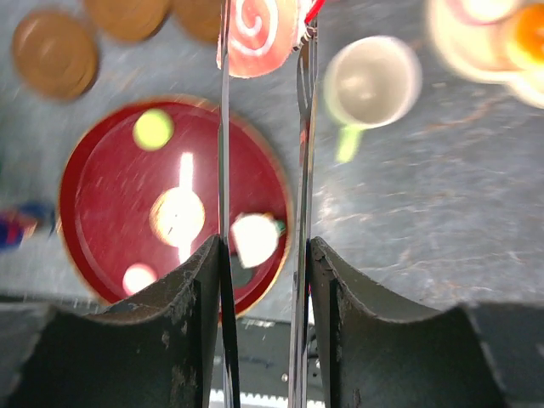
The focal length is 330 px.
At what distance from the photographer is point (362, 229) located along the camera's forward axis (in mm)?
433

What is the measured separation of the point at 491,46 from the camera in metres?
0.384

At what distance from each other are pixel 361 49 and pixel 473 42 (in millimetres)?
176

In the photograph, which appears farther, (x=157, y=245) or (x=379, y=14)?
(x=157, y=245)

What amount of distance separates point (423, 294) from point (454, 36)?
32.1 centimetres

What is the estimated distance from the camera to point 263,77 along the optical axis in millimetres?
411

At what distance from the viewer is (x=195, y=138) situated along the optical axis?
1.388 feet

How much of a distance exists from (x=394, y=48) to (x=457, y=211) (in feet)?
0.754

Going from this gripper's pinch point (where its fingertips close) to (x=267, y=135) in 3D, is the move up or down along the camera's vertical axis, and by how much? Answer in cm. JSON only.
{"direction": "up", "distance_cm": 10.6}

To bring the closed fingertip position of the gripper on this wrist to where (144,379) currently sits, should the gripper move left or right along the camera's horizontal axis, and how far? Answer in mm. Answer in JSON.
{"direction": "left", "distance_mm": 17}

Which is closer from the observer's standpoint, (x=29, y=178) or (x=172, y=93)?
(x=172, y=93)

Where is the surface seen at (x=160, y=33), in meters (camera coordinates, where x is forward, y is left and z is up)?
(0.410, 0.137, 0.213)

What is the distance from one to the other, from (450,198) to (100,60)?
1.566 feet

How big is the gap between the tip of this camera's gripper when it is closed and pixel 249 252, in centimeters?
25.2

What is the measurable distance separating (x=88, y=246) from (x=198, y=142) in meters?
0.211

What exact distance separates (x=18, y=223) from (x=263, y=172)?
0.969ft

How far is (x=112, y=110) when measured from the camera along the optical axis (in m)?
0.428

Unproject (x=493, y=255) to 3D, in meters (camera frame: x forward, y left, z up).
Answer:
(0.428, -0.289, -0.065)

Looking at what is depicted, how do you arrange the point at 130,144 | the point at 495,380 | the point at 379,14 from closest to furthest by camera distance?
the point at 495,380, the point at 379,14, the point at 130,144

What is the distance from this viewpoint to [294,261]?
444 millimetres

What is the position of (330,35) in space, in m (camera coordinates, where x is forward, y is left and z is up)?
(0.399, -0.072, 0.205)

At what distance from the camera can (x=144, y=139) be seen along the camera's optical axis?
42.0 centimetres

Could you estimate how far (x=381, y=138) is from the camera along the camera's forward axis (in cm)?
41.4

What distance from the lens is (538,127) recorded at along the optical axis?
401 millimetres

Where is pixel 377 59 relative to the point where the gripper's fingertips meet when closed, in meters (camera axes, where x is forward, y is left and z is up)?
(0.159, -0.102, 0.154)

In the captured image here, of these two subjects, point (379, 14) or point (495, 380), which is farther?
point (379, 14)

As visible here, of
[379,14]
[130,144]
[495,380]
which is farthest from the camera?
[130,144]
